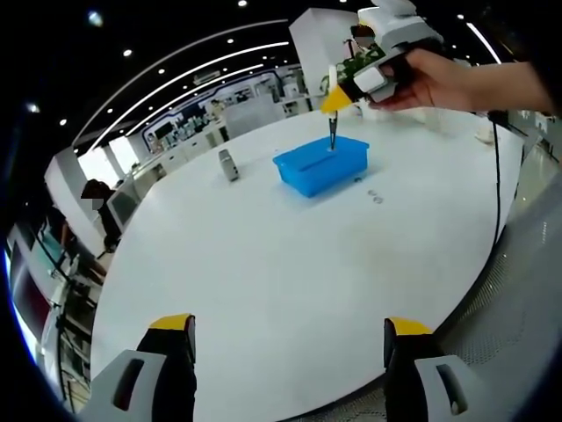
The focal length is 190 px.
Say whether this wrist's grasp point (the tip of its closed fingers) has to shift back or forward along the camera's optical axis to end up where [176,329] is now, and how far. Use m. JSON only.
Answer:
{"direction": "back", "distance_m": 0.041}

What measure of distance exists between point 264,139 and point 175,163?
219.9 centimetres

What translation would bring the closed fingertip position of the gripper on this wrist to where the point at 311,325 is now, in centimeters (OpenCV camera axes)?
(1.6, 4.0, 5.4)

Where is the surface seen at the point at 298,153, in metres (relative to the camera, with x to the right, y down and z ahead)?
(0.013, -0.165, 0.383)

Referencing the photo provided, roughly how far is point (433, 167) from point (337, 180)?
0.751 ft

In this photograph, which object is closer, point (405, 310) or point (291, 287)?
point (405, 310)

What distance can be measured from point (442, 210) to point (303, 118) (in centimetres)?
89.2

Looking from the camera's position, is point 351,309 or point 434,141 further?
point 434,141

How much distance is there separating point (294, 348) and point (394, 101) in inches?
11.88

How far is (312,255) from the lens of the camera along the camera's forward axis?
23.4 cm

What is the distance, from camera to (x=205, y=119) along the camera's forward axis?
14.210 feet

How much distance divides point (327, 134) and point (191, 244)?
21.31 inches

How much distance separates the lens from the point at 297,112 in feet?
11.23

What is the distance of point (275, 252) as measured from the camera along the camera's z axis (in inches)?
10.01

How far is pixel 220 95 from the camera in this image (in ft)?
13.78

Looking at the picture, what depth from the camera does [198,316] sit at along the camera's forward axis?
205mm

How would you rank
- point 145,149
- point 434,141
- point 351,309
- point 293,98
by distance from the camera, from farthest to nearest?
point 145,149 > point 293,98 > point 434,141 > point 351,309

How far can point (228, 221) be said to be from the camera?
0.34 meters

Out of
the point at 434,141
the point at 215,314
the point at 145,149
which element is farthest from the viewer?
the point at 145,149

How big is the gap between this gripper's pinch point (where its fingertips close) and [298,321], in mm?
72

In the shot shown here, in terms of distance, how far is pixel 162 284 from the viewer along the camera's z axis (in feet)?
0.87

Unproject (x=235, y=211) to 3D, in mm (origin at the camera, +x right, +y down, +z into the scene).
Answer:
(-113, -34, 359)

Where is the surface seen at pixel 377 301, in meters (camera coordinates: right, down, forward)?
(0.088, 0.075, 0.168)

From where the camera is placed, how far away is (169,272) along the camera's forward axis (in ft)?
0.92

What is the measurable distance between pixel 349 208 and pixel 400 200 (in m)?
0.09

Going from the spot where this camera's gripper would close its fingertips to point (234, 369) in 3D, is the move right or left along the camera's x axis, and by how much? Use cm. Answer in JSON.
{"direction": "left", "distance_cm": 6.5}

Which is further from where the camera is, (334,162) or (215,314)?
(334,162)
